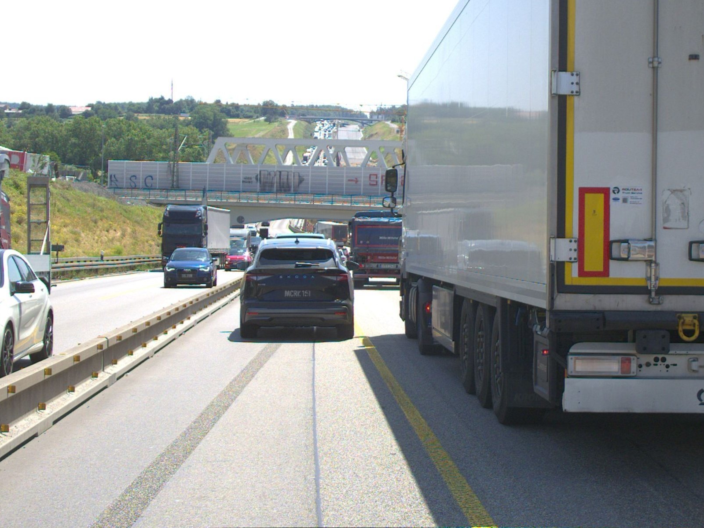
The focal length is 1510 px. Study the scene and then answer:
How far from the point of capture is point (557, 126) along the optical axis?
9.76 meters

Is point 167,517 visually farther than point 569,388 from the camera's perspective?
No

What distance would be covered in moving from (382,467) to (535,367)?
194cm

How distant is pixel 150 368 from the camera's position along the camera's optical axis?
700 inches

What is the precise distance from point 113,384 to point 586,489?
267 inches

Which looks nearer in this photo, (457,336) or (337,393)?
(337,393)

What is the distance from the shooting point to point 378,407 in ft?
45.6

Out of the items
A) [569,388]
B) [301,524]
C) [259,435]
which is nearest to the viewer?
[301,524]

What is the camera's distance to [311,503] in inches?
344

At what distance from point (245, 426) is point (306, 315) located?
1059cm

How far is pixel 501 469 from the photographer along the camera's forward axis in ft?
33.4

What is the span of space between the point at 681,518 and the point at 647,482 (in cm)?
118

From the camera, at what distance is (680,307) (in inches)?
356

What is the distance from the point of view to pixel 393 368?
1823cm

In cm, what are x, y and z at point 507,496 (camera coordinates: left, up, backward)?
(-93, -138, -901)

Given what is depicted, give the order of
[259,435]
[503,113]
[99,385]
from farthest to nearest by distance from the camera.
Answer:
[99,385], [503,113], [259,435]

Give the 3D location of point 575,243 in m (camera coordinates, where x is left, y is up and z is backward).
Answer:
(-1.33, 0.12, -9.01)

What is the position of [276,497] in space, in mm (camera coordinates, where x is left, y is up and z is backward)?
(446, -1381, -8980)

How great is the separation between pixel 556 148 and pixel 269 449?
3061 mm

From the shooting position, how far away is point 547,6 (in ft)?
33.5

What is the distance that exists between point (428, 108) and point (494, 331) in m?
8.22

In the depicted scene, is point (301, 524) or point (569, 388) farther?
point (569, 388)

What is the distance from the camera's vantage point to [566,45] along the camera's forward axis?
30.7 feet
